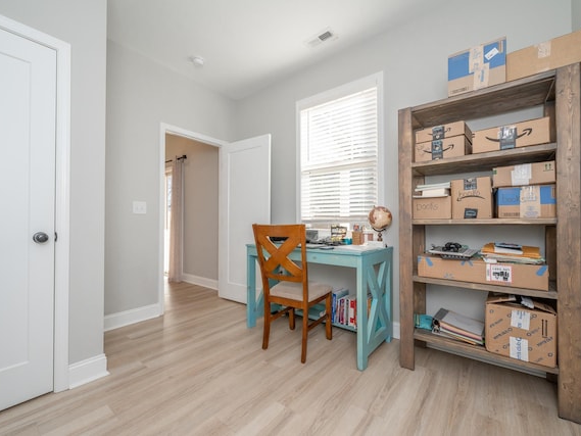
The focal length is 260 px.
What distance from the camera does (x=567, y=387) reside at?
4.26 ft

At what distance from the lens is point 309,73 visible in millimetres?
2876

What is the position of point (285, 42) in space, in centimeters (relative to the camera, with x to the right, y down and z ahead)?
(-5, -166, 249)

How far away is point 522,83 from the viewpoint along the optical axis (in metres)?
1.47

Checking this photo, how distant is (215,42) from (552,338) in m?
3.26

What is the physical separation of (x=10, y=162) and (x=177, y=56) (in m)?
1.96

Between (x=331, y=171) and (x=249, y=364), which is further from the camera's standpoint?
(x=331, y=171)

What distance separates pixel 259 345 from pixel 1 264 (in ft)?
5.41

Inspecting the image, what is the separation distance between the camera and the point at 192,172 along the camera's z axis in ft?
13.9

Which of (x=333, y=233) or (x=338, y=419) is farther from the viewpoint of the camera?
(x=333, y=233)

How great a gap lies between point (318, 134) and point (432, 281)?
185 cm

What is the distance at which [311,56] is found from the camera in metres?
2.71

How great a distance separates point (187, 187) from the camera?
14.2 feet

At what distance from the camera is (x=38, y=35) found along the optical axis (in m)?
1.44

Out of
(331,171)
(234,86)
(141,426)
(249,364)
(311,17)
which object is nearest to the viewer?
(141,426)

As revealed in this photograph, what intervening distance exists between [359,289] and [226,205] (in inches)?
83.8

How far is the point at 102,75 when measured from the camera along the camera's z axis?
170 cm

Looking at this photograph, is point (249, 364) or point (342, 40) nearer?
point (249, 364)

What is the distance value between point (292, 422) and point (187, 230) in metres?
3.58

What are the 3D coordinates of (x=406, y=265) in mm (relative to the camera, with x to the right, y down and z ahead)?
(772, 318, 1773)

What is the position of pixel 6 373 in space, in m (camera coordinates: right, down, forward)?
(-1.48, 0.81, 1.34)

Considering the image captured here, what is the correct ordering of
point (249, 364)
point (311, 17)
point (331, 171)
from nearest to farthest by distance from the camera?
point (249, 364) → point (311, 17) → point (331, 171)

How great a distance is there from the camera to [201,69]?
2.95 metres
